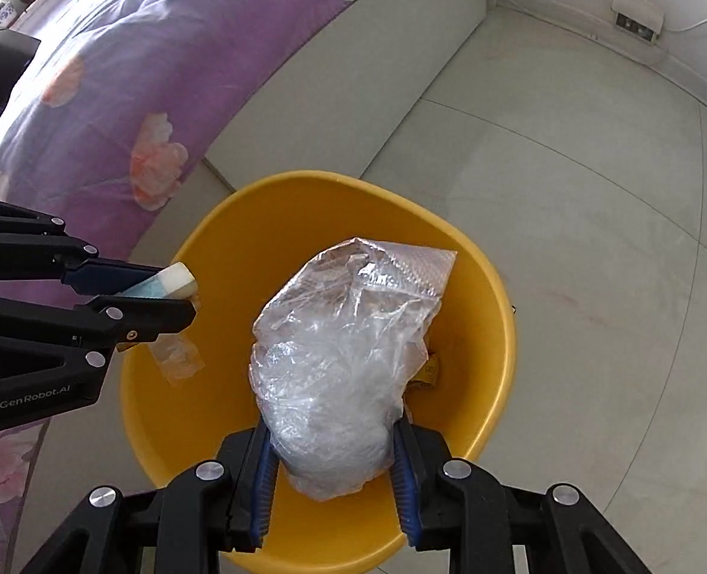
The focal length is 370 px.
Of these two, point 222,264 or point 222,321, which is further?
point 222,321

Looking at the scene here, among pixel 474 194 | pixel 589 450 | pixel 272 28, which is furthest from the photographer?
pixel 474 194

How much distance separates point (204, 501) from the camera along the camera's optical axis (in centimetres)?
6.2

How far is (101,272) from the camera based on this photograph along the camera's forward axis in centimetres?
13.6

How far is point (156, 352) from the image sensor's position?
15.9 cm

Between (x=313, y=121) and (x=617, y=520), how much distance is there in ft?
2.485

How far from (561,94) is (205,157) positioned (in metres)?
0.740

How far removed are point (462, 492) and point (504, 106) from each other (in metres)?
0.778

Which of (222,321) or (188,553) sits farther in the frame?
(222,321)

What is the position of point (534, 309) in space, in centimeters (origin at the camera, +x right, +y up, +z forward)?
(28.0, -3.2, 51.7)

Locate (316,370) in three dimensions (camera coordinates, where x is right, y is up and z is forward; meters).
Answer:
(-0.008, -0.019, 0.083)

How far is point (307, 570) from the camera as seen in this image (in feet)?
0.463

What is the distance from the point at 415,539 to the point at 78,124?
30.2 centimetres

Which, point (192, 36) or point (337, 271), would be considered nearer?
point (337, 271)

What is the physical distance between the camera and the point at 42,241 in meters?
0.113

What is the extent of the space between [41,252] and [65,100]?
0.164 metres

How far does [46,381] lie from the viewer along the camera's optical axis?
73 mm

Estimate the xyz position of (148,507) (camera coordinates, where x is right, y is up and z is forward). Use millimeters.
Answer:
(-45, -48, 61)

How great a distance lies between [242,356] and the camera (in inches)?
12.77

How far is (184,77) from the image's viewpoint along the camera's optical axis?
229mm

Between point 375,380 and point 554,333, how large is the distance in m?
0.517

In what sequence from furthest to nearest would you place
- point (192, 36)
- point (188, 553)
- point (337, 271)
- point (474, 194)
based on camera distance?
point (474, 194) > point (192, 36) > point (337, 271) > point (188, 553)

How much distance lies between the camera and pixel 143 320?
0.130m
